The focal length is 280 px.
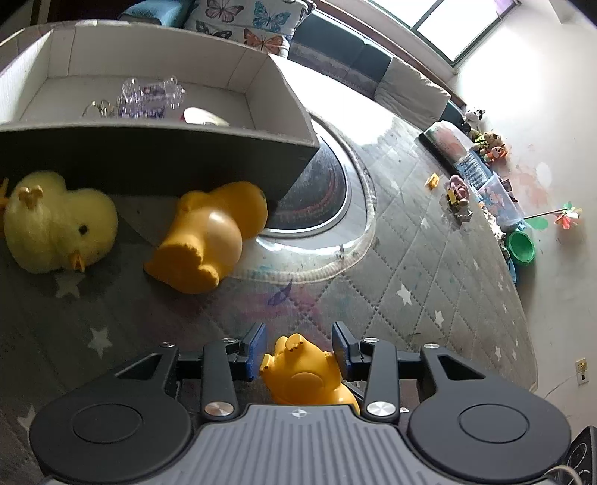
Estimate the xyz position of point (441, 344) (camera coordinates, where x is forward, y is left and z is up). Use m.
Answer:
(0.267, -0.154, -0.090)

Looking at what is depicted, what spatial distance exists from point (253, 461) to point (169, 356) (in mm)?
50

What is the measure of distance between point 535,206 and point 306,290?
2.216 metres

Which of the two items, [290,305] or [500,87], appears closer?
[290,305]

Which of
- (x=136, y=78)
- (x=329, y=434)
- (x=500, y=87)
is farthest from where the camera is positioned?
(x=500, y=87)

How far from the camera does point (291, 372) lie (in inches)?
5.10

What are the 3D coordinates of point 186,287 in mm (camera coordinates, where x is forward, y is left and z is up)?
(146, 64, -14)

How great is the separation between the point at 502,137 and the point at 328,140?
2.373 meters

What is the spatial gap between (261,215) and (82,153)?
0.129 metres

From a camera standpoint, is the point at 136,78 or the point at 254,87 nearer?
the point at 136,78

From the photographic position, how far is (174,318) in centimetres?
15.5

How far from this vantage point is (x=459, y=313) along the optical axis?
31.3 cm

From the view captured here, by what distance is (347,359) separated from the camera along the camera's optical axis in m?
0.108

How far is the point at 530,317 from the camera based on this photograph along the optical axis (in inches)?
55.85

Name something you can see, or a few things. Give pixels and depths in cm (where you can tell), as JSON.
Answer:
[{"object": "small glossy yellow rubber duck", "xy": [306, 373], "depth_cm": 12.8}, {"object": "grey star-patterned quilted mat", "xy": [428, 262], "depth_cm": 32.9}, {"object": "open grey cardboard box", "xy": [239, 70], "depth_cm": 27.2}, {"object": "butterfly-print cushion", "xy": [258, 23]}]

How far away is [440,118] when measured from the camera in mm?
1854

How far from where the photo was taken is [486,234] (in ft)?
1.741

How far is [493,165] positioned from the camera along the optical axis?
1837 mm
